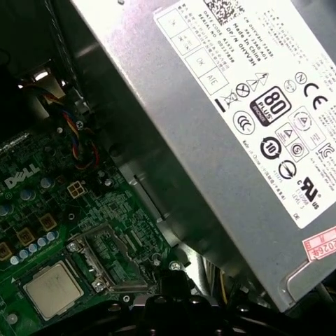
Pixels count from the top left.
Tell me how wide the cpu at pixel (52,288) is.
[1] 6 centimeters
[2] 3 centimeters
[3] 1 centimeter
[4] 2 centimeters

2

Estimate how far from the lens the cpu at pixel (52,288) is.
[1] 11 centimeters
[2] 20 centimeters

2

